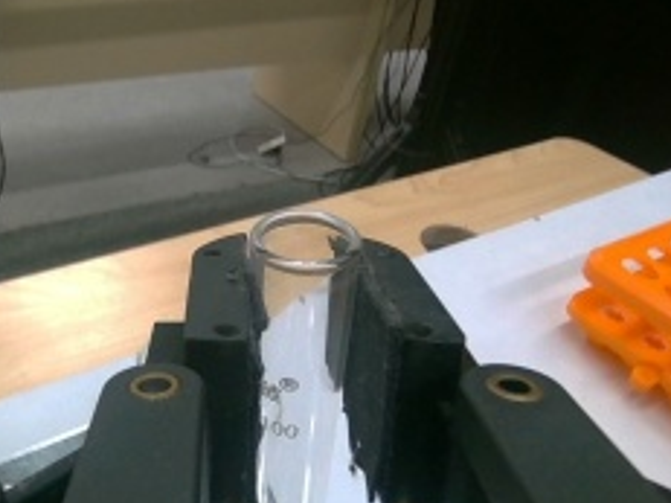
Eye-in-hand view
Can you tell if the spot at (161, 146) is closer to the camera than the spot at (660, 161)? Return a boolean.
False
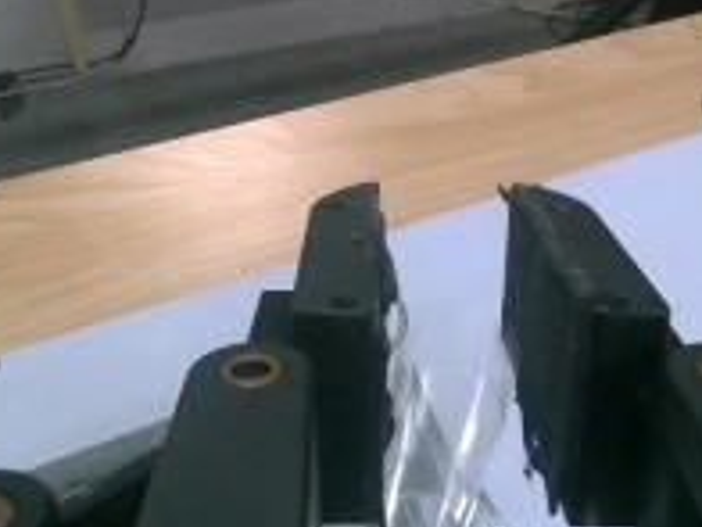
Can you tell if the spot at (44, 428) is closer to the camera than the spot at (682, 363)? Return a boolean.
False
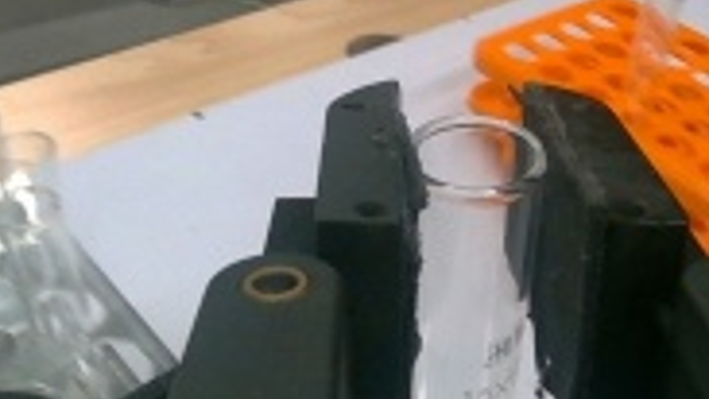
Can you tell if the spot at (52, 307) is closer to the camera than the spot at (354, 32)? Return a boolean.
True
